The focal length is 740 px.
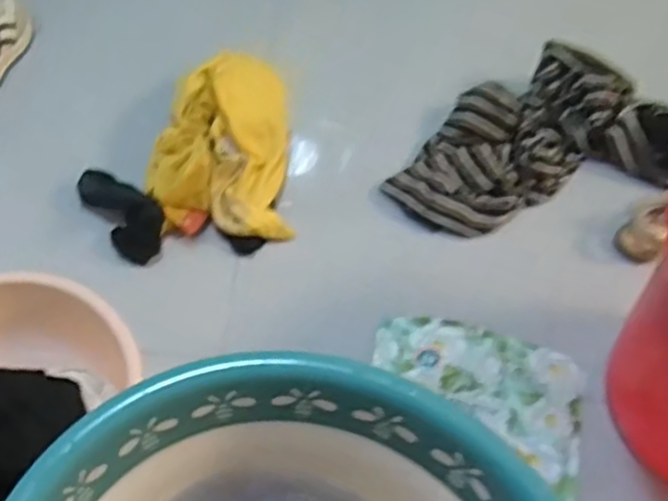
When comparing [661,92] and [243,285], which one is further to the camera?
[661,92]

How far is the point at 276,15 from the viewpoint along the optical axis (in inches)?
79.98

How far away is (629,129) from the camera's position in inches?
46.13

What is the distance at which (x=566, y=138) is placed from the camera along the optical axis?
1161mm

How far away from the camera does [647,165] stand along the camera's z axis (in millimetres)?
1156

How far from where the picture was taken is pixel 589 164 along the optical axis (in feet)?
3.83

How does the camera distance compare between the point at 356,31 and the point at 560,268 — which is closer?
the point at 560,268

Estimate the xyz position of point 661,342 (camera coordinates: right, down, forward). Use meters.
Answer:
(0.329, 0.095, 0.823)

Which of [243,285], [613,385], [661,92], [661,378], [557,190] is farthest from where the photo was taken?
[661,92]

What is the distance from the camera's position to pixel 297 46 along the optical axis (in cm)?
212.1

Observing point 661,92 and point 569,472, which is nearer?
point 569,472

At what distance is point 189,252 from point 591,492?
58.0 cm

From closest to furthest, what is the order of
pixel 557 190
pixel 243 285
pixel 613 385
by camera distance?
1. pixel 613 385
2. pixel 243 285
3. pixel 557 190

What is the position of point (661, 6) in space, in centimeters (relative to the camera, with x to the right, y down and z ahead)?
(81.0, -61.6, 205.4)

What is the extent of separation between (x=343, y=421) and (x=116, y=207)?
0.62 m

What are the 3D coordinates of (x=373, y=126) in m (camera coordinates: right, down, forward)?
(0.111, -0.372, 2.297)

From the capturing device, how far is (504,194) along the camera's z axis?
1.09 m

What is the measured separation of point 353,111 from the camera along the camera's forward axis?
2274 mm

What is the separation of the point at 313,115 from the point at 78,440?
1909mm

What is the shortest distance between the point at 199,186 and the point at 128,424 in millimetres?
586

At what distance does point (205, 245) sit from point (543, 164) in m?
0.50

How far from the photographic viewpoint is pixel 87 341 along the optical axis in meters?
0.93

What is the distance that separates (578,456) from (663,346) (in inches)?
6.41
